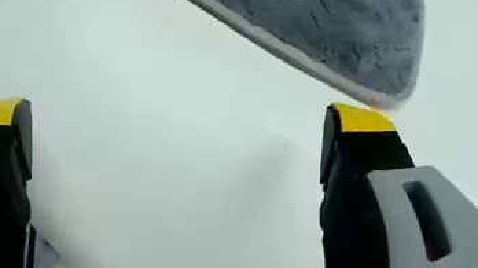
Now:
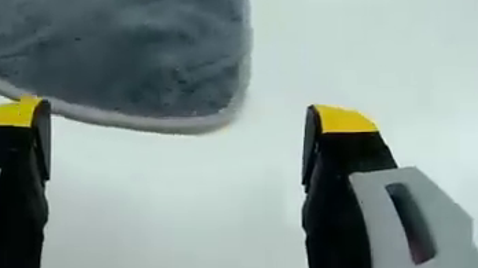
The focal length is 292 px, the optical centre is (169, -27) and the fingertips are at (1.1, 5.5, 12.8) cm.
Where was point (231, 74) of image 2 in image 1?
[407, 65]
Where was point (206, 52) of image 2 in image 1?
[395, 39]
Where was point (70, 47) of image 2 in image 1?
out of view
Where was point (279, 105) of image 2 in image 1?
[438, 110]
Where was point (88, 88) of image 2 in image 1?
[299, 32]
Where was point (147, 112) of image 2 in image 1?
[348, 74]
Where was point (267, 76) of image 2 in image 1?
[427, 80]
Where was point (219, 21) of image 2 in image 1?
[403, 14]
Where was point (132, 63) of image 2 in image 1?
[339, 24]
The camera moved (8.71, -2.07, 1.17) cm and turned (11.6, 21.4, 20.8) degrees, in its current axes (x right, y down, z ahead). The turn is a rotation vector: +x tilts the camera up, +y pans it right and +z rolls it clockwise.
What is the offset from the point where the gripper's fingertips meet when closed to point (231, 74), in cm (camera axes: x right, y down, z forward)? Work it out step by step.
Match in image 1: (407, 65)
Lens distortion: too large to triangulate
Depth ≈ 18.6 cm
Right of the camera ≈ 4.2 cm
Down from the camera ≈ 6.8 cm
Offset = (right, down, depth) - fingertips = (4.2, 6.8, 18.6) - (1.1, 5.5, 12.8) = (3.1, 1.3, 5.8) cm
Between the fingers? no
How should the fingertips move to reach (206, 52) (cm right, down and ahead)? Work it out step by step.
Match in image 1: (395, 39)
Lens distortion: too large to triangulate
Depth ≈ 20.2 cm
Right of the camera ≈ 2.7 cm
Down from the camera ≈ 5.7 cm
Offset = (right, down, depth) - fingertips = (2.7, 5.7, 20.2) - (1.1, 5.5, 12.8) = (1.6, 0.2, 7.4) cm
Between the fingers? no
